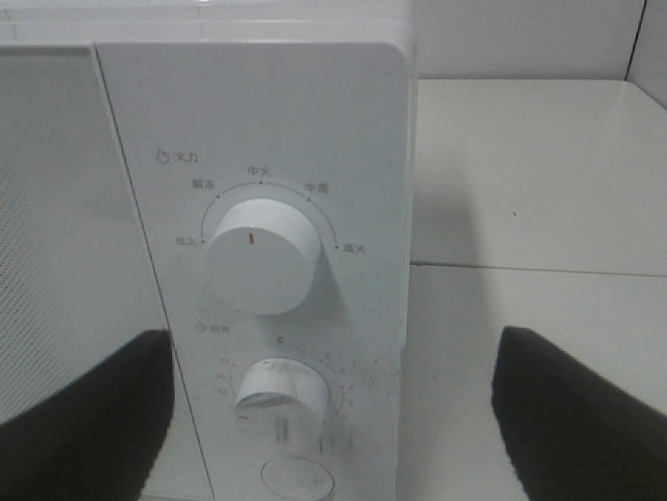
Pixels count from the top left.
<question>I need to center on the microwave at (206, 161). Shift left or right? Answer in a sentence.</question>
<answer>Aligning the TCP with the microwave at (206, 161) requires a shift to the left.</answer>
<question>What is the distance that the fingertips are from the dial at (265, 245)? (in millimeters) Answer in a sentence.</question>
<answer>Right now, the dial at (265, 245) is 55 mm from the gripper tips.</answer>
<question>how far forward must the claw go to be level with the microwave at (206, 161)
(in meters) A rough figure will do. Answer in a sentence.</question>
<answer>Along the tool axis, the microwave at (206, 161) sits beyond the tool tip by 0.07 m.</answer>
